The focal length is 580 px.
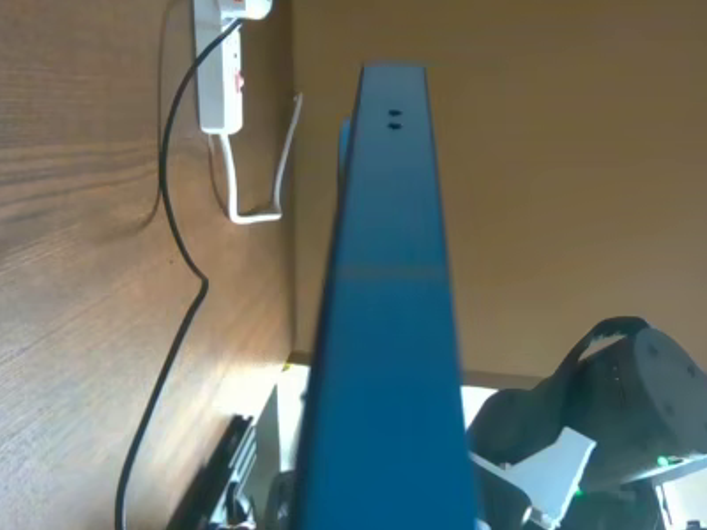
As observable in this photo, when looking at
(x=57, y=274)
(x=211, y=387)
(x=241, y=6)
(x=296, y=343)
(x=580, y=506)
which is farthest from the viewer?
(x=296, y=343)

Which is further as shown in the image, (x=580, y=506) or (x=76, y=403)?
(x=76, y=403)

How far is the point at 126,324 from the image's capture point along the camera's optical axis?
1.381 ft

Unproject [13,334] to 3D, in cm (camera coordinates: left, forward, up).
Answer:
(17.3, 30.3, -3.6)

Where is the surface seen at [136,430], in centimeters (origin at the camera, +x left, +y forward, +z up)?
(16.3, 44.3, -12.5)

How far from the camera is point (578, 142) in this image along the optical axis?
0.86 metres

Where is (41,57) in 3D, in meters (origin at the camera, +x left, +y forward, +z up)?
(0.165, 0.316, 0.110)

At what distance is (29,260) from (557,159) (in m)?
0.76

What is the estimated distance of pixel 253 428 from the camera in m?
0.70

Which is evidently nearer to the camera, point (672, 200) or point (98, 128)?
point (98, 128)

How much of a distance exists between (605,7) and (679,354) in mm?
743

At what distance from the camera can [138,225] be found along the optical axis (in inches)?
17.01

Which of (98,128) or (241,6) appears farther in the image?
(241,6)

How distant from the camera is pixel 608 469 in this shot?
23.3 centimetres

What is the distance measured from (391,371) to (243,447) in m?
0.65

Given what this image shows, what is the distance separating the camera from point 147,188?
442 mm

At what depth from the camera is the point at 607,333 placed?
0.25 meters

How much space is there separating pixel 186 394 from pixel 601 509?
37.9 cm

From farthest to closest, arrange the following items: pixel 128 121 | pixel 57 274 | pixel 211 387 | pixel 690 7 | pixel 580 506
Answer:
pixel 690 7 → pixel 211 387 → pixel 128 121 → pixel 57 274 → pixel 580 506

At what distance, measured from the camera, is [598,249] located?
895mm

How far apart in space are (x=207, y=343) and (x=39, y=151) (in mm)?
307

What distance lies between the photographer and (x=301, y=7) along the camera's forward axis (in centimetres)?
89.9

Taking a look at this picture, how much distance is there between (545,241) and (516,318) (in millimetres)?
139
